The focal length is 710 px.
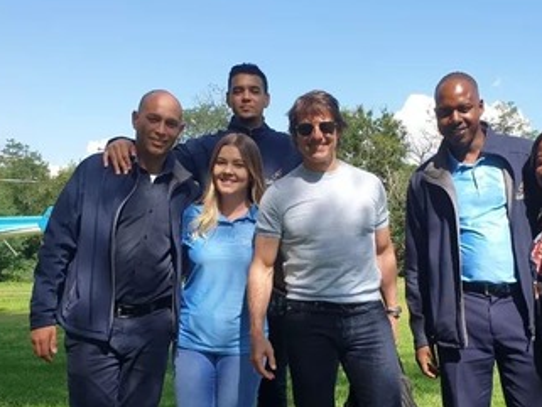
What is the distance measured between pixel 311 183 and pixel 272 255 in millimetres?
426

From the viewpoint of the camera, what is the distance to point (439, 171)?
3677mm

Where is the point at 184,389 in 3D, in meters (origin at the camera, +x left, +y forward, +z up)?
(0.47, 3.91, -1.02)

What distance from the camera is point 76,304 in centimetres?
368

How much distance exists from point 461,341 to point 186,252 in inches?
61.3

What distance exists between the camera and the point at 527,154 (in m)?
3.71

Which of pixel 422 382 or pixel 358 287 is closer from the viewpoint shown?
pixel 358 287

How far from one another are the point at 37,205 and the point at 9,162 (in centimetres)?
126

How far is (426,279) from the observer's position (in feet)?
12.3

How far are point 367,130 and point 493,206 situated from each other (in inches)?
188

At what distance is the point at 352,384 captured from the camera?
3628 millimetres

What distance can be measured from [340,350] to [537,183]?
1347 mm

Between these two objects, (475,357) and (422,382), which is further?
(422,382)

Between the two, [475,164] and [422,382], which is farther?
[422,382]

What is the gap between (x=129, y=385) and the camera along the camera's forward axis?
3.78 metres

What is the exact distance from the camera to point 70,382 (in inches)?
151

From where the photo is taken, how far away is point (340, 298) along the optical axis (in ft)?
11.6

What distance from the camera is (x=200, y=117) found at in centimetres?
769

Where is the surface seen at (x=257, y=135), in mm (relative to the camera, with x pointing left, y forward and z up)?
(74, 4257, 395)

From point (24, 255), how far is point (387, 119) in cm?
945

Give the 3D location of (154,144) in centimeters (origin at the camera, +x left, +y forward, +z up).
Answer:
(62, 387, 31)
